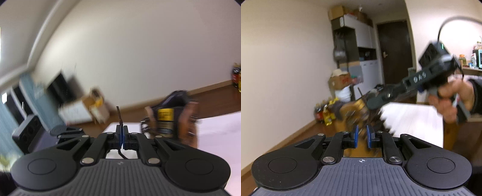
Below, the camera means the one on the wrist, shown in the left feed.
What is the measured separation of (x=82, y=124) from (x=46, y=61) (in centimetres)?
215.6

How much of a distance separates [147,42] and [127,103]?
4.026 ft

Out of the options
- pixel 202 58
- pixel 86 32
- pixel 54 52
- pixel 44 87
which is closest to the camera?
pixel 202 58

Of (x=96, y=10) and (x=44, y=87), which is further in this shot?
(x=44, y=87)

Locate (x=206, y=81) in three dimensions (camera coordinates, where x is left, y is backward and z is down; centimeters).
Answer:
(-138.2, -140.0, -35.4)

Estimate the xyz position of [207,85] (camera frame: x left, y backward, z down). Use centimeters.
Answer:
(-141.0, -142.1, -29.7)

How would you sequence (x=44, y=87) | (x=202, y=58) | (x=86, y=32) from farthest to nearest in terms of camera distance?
(x=44, y=87) > (x=86, y=32) > (x=202, y=58)

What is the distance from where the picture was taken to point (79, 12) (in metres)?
1.52

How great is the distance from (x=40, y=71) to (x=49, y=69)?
70.2 centimetres

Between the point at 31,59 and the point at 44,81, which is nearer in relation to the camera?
the point at 31,59

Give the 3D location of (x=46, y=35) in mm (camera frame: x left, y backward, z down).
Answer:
(1820, -1877, -1646)

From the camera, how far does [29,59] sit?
2219 millimetres

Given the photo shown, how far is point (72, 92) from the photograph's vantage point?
2654mm

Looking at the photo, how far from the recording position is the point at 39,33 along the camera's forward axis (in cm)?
161.2

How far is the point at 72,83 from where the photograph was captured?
8.540 ft

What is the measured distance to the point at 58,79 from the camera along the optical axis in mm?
2518

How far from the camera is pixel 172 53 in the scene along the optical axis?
1440 mm

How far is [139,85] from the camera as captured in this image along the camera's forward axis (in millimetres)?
1961

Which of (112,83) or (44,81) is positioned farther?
(44,81)

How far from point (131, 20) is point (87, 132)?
2.30 m

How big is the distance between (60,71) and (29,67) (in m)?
1.49

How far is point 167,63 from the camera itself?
1.56 metres

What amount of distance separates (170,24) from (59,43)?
7.752 ft
